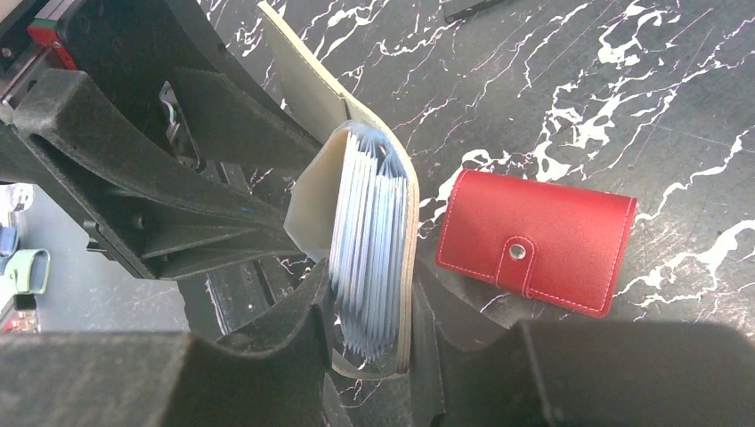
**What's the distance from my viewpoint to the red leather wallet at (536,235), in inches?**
8.9 in

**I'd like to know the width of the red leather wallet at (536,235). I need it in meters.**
0.068 m

